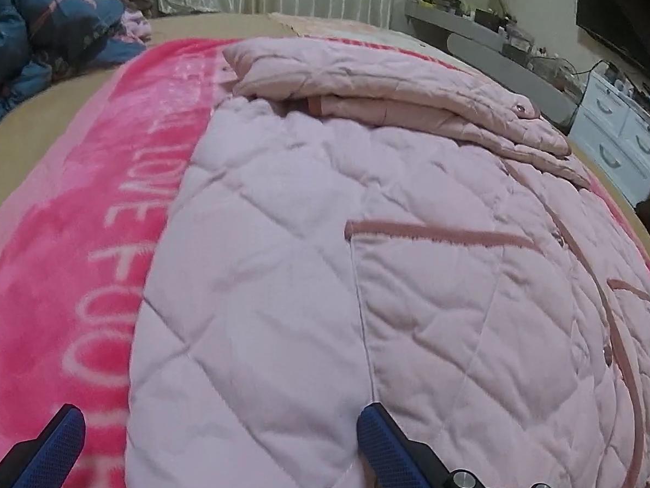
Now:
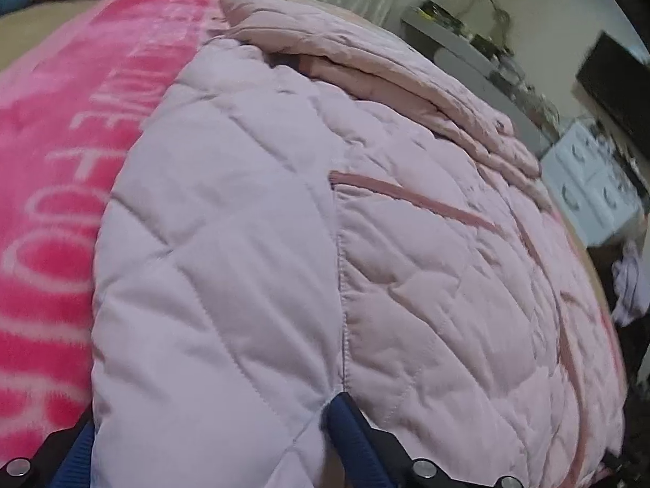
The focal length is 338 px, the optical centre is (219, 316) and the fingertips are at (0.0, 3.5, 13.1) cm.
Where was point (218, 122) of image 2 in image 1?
[227, 207]
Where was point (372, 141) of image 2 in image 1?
[387, 178]
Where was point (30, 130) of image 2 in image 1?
[71, 231]
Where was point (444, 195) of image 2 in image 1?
[466, 218]
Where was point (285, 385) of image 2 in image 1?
[305, 448]
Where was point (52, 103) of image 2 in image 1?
[86, 199]
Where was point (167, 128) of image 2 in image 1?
[183, 223]
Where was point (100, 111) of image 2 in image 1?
[131, 201]
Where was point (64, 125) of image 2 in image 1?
[100, 222]
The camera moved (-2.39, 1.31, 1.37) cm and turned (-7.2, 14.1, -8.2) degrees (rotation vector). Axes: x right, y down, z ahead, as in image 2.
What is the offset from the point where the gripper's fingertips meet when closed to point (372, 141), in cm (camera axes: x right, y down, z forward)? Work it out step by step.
In image 1: (387, 178)
Lens distortion: large, but it has little effect on this depth
Corrected for the turn = (387, 178) rotated by (7.2, -14.1, 8.2) degrees = (319, 161)
Disparity in x = 319 - 372 = -53 px
Pixels from centre = 319 - 219 = 100 px
Depth = (focal length · move right - pixels from centre · move ahead) / disparity = (338 · (-2.39) - 100 · 1.37) / (-53) = (-807.82 - 137) / (-53) = -944.82 / (-53) = 17.8 cm
Right of the camera ≈ 9.8 cm
Down from the camera ≈ -11.1 cm
Offset = (right, down, depth) - fingertips = (9.8, -11.1, 17.8) - (0.0, 3.5, 13.1) = (9.8, -14.6, 4.7) cm
Between the fingers? no
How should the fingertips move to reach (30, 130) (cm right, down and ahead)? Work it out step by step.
In image 1: (71, 231)
Lens distortion: too large to triangulate
Depth by eye ≈ 16.1 cm
Right of the camera ≈ -11.7 cm
Down from the camera ≈ -11.5 cm
Offset = (right, down, depth) - fingertips = (-11.7, -11.5, 16.1) - (0.0, 3.5, 13.1) = (-11.7, -15.0, 3.0) cm
Between the fingers? no
